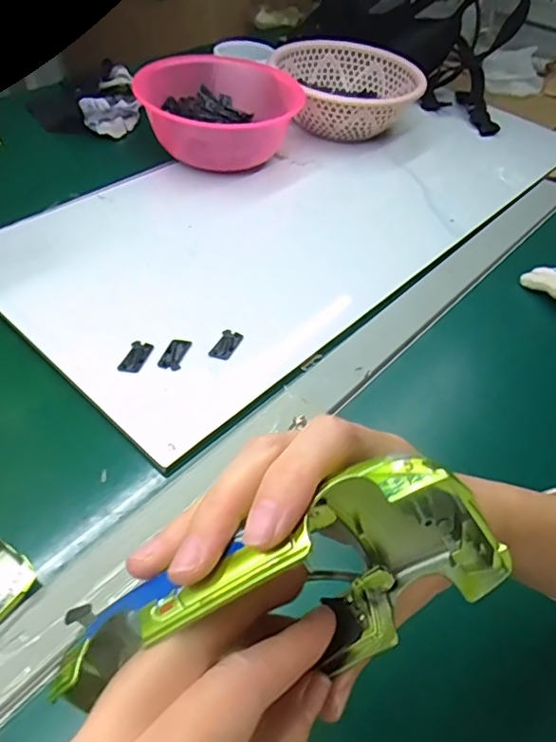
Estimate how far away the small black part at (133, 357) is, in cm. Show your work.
Opposite edges: (146, 343), (127, 372)
Physical size ≈ 2.9 cm
Size in the image = √((146 − 127)² + (372 − 343)²) = 35 px
Focal length ≈ 540 px
Distance = focal length × physical size / size in the image = 540 × 2.9 / 35 = 44.7 cm
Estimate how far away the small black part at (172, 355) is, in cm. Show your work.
Opposite edges: (181, 339), (166, 369)
Physical size ≈ 2.7 cm
Size in the image = √((181 − 166)² + (369 − 339)²) = 34 px
Distance = focal length × physical size / size in the image = 540 × 2.7 / 34 = 42.9 cm
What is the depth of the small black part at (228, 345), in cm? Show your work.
Opposite edges: (235, 331), (217, 359)
Physical size ≈ 2.8 cm
Size in the image = √((235 − 217)² + (359 − 331)²) = 33 px
Distance = focal length × physical size / size in the image = 540 × 2.8 / 33 = 45.8 cm
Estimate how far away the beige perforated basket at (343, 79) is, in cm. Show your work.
Opposite edges: (269, 63), (426, 79)
Physical size ≈ 21.8 cm
Size in the image = √((426 − 269)² + (79 − 63)²) = 158 px
Distance = focal length × physical size / size in the image = 540 × 21.8 / 158 = 74.5 cm
